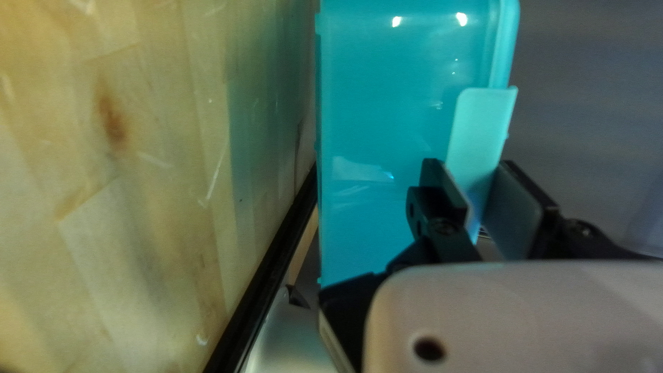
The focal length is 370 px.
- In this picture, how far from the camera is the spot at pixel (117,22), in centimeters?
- 12.3 cm.
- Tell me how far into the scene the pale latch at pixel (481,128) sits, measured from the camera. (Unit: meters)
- 0.136 m.
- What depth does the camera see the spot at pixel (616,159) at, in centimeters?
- 66.7 cm.
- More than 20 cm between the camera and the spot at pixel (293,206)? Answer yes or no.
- Yes.
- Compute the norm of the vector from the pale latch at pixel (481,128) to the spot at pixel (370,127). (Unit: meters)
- 0.044 m.
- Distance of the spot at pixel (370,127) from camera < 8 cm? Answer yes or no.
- No.
